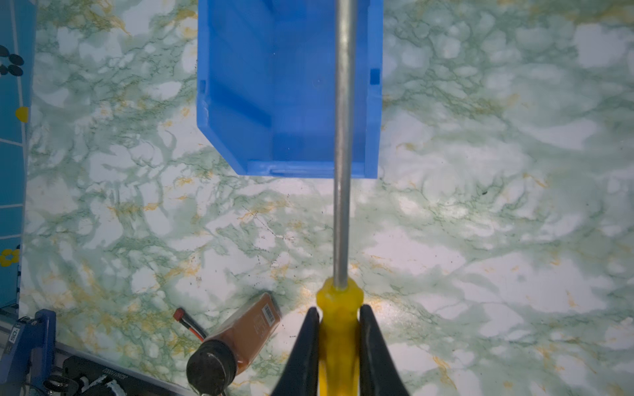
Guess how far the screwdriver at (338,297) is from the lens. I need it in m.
0.074 m
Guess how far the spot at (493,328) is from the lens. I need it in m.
0.249 m
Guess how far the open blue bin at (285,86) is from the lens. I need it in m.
0.292 m
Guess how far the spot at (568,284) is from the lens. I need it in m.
0.235 m
